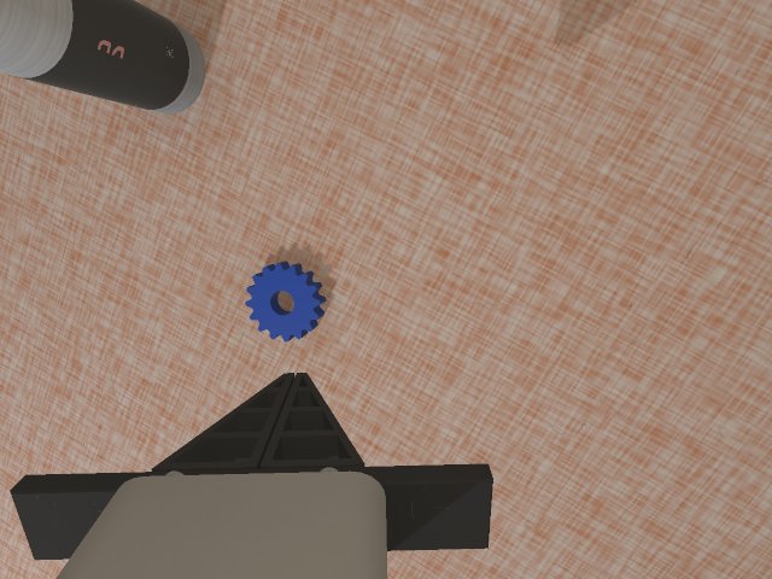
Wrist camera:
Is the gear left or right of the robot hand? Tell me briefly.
Left, that's it.
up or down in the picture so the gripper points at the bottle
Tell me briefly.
Nudge it up.
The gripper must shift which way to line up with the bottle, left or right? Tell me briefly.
The answer is left.
